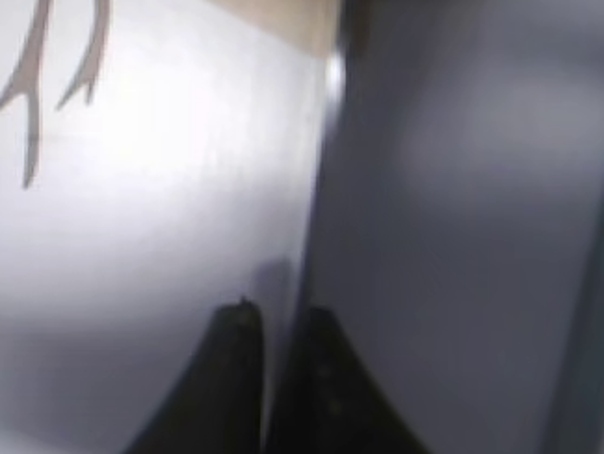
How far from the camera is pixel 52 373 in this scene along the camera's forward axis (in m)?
0.14

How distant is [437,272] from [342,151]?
2.2 cm

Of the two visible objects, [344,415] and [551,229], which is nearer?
[344,415]

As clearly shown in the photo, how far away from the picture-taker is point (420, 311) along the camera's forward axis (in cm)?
13.6

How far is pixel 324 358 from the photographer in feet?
0.34

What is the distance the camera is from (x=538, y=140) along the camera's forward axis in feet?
0.42

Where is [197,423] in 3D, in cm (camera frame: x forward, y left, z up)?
(9.0, 1.0, -1.9)

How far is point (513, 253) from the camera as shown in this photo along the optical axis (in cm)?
13.3

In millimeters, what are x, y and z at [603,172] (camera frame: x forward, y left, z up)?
(130, -42, 8)

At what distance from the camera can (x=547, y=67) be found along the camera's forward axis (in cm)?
12.7

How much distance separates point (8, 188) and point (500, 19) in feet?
0.24

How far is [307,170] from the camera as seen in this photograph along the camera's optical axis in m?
0.13

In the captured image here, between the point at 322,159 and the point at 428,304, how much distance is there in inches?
1.03

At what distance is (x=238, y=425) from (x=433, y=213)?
0.05m

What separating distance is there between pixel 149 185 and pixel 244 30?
2.6 centimetres

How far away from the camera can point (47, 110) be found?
0.427 ft

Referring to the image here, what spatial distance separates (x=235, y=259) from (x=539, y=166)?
45mm

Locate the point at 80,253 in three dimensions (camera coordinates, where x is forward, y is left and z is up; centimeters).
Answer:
(13.5, 3.3, -0.4)

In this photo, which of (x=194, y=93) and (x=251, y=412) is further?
(x=194, y=93)

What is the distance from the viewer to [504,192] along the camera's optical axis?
13.1 centimetres

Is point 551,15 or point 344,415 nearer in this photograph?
point 344,415
